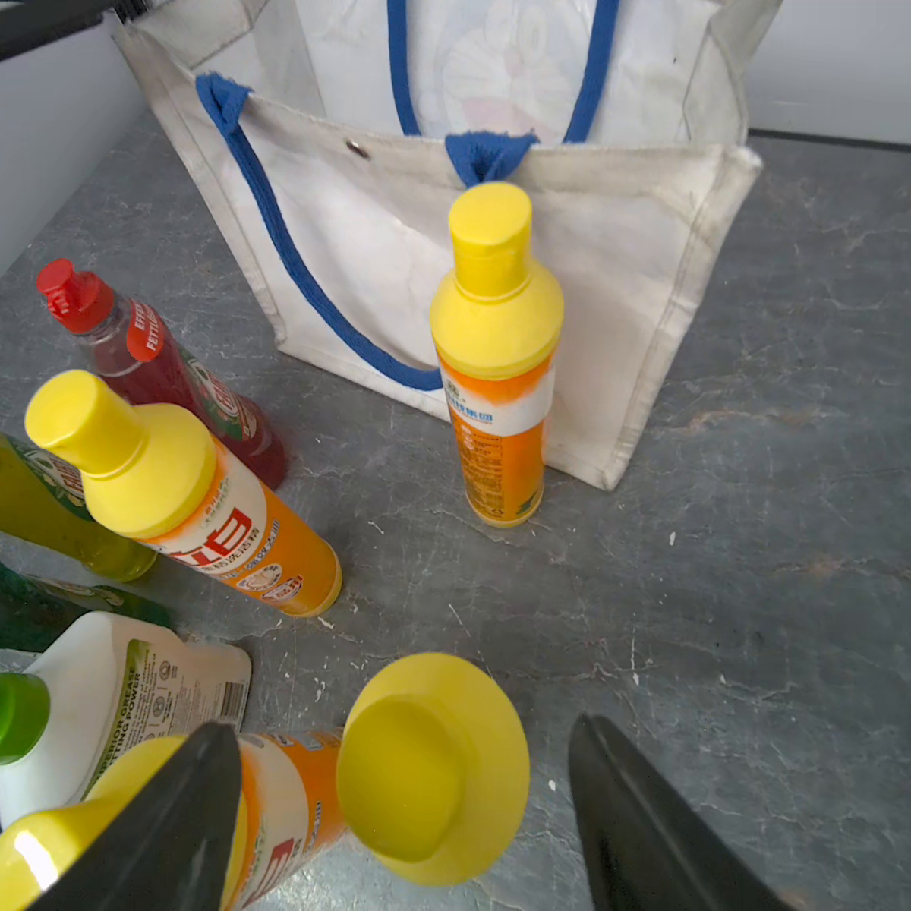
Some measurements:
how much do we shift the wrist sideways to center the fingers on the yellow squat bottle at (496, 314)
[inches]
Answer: Just about 1.3 inches right.
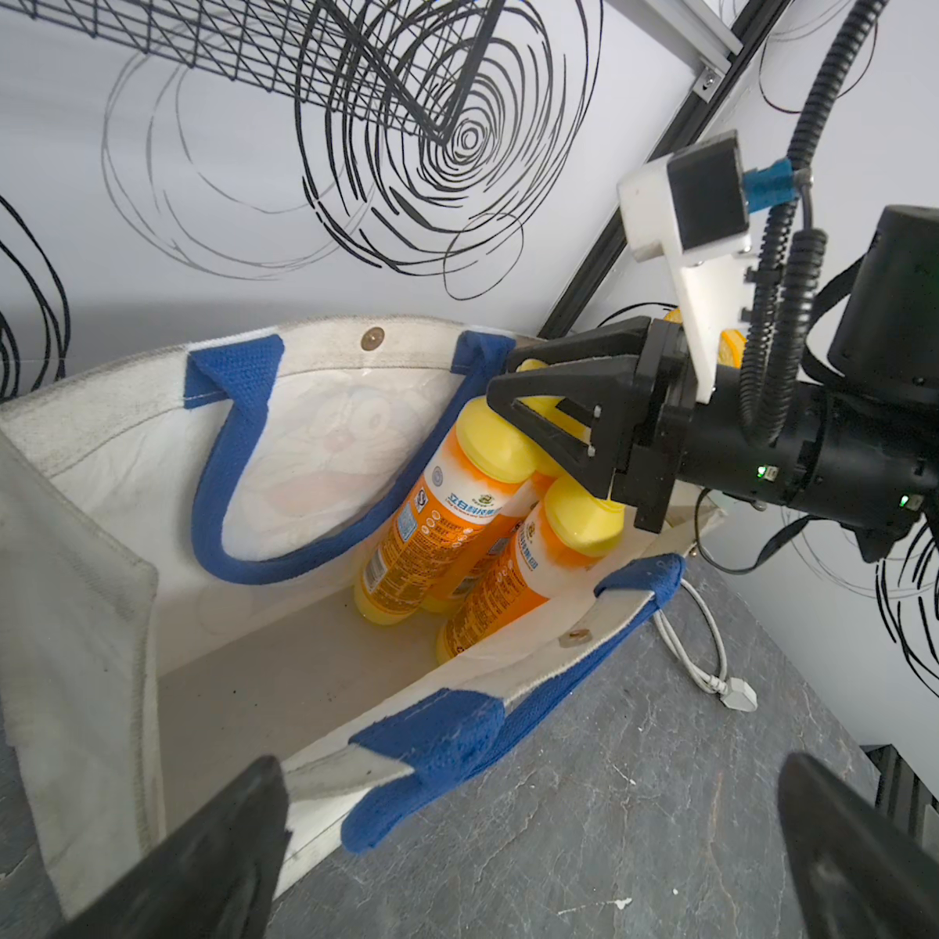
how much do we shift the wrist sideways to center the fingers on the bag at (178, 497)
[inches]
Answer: Just about 6.3 inches left.
